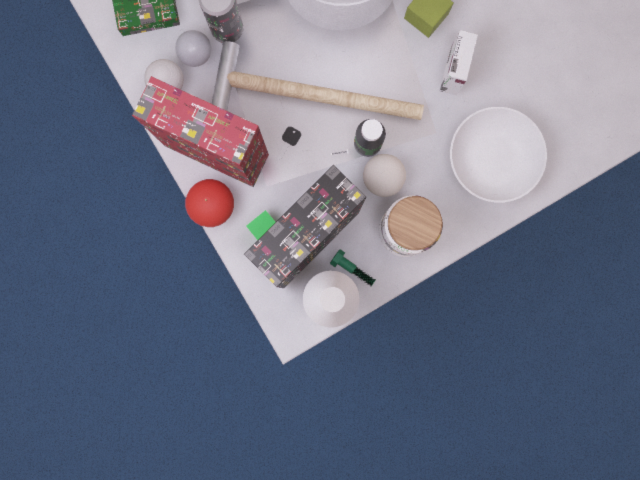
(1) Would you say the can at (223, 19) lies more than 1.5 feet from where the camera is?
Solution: Yes.
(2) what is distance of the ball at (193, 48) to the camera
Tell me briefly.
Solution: About 3.9 feet.
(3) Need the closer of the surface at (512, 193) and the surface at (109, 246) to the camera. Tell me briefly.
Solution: The surface at (512, 193) is nearer the lens.
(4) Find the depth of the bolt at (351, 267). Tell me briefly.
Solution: Close to 3.9 feet.
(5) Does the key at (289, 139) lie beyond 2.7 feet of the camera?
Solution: Yes.
